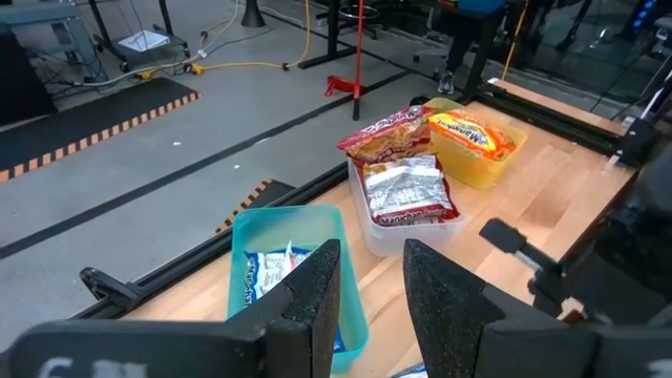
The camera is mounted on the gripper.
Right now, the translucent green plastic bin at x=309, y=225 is 33.3 centimeters from the gripper tips.
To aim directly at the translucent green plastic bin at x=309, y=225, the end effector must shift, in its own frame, down.
